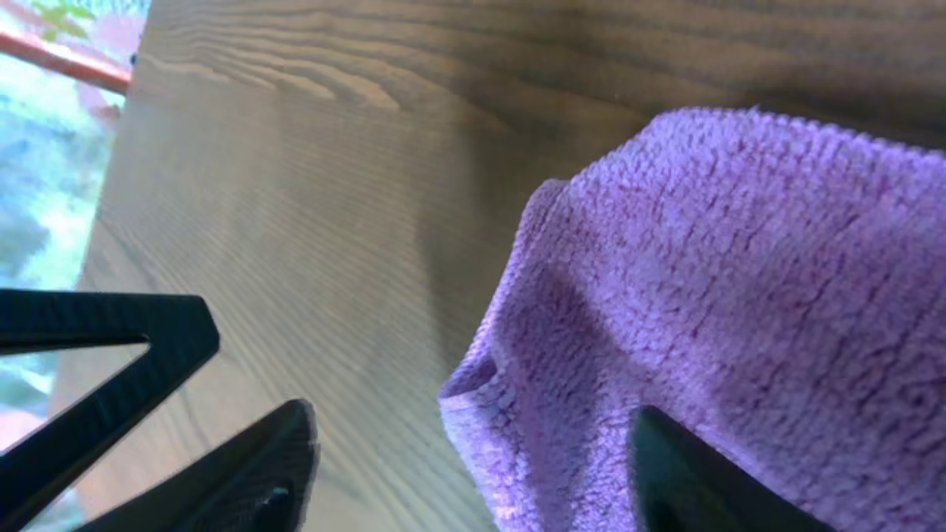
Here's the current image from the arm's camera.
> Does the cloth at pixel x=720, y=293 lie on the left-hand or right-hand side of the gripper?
right
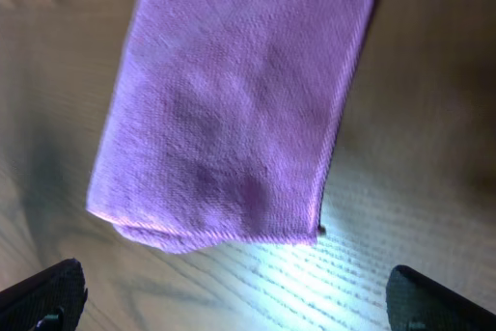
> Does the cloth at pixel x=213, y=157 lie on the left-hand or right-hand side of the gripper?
left
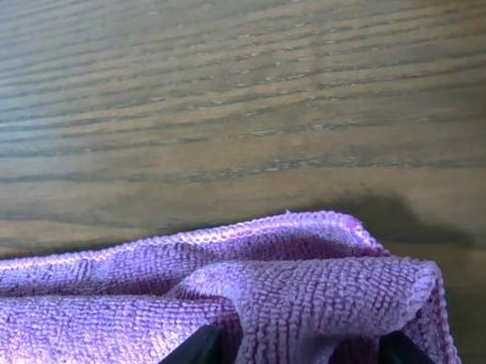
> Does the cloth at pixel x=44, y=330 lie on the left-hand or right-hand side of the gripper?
left
